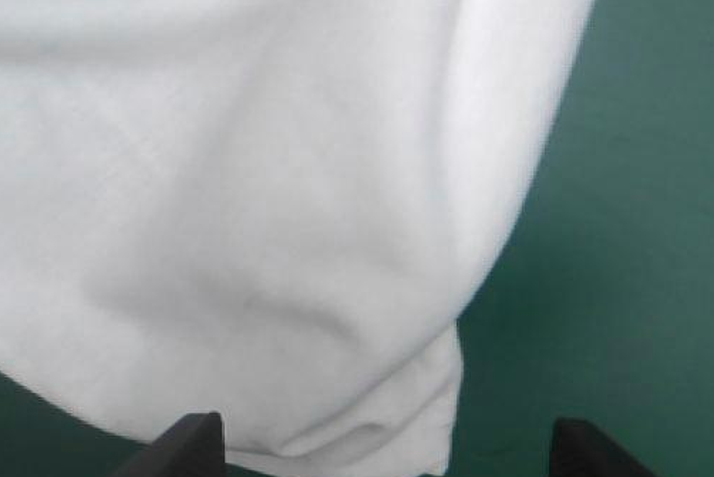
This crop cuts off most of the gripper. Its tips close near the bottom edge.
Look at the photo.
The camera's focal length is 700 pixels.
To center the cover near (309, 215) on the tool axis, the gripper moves 2 cm to the left and 3 cm up.
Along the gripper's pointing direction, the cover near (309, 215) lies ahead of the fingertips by 6 cm.
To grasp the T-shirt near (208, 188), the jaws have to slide left.
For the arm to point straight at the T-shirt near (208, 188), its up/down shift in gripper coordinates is 4 cm up.
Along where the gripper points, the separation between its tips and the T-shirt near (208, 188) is 6 cm.
